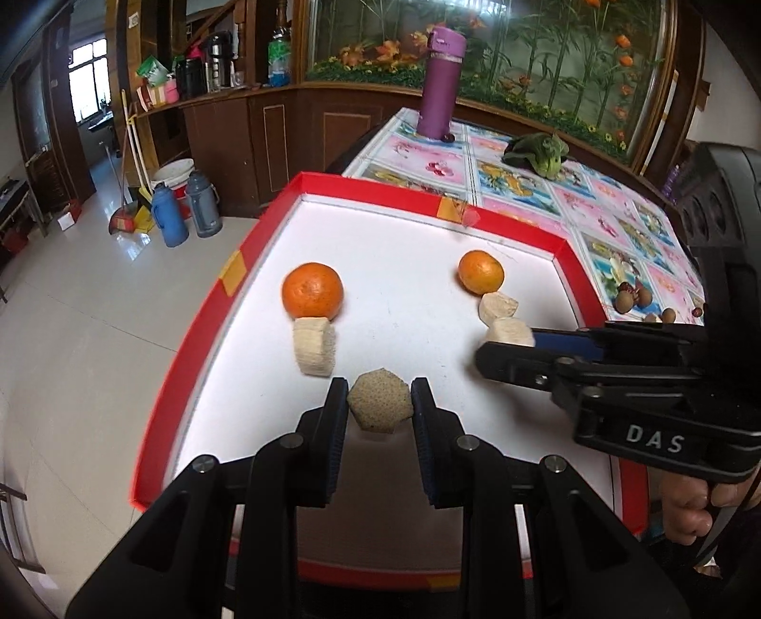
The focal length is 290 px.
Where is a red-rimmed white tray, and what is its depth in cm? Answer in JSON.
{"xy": [233, 390], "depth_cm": 13.1}
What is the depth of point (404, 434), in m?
0.130
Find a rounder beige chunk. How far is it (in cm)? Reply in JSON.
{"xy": [379, 398], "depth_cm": 11.0}
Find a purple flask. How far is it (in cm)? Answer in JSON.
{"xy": [440, 110], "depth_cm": 41.1}
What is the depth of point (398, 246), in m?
0.217
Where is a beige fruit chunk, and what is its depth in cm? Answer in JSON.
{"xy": [313, 334], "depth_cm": 12.7}
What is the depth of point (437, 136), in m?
0.447
